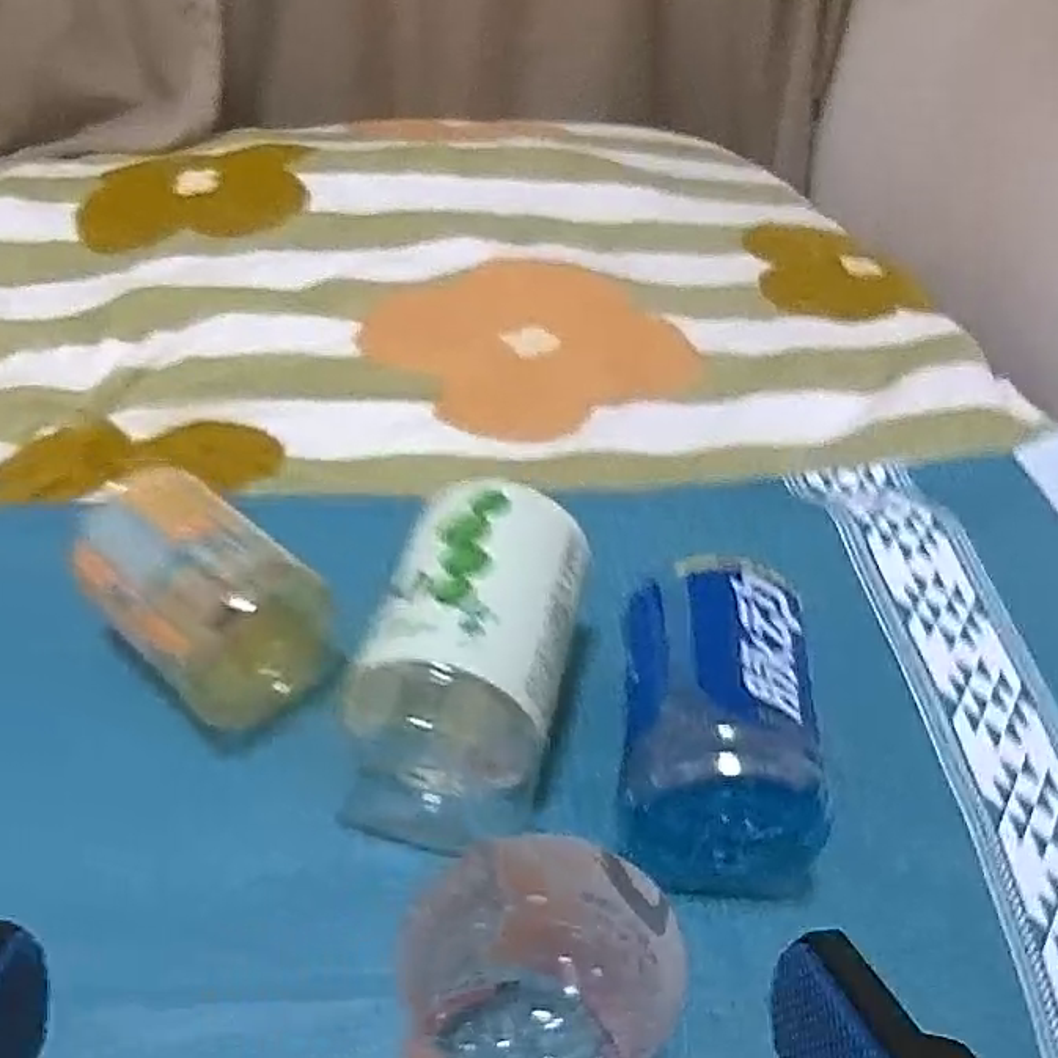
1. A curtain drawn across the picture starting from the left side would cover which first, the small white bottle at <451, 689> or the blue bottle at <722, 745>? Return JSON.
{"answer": "the small white bottle"}
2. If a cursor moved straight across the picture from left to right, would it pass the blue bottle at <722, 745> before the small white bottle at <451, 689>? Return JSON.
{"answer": "no"}
